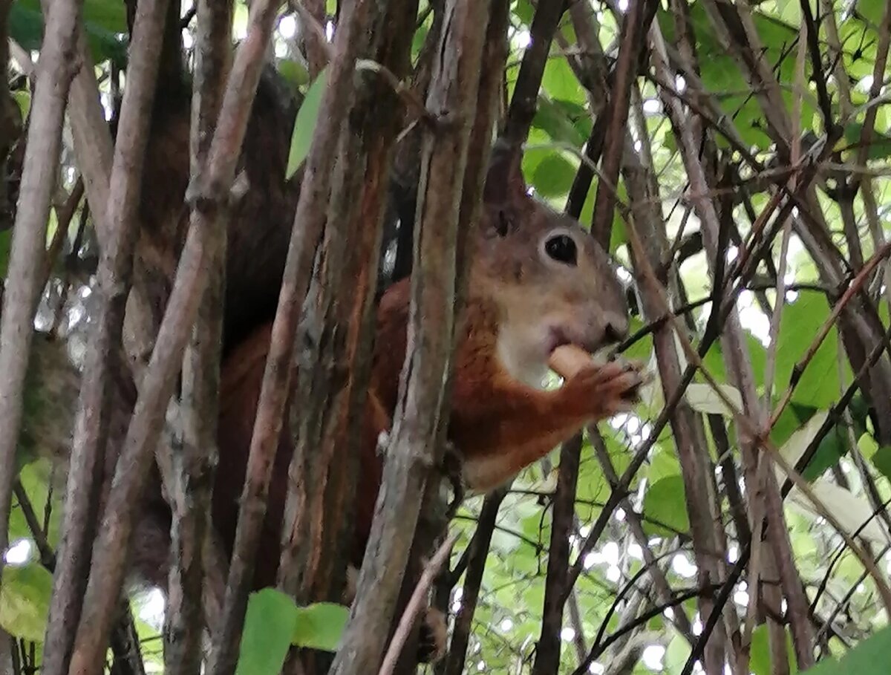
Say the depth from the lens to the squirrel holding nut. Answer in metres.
0.523
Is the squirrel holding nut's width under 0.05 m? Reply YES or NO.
NO
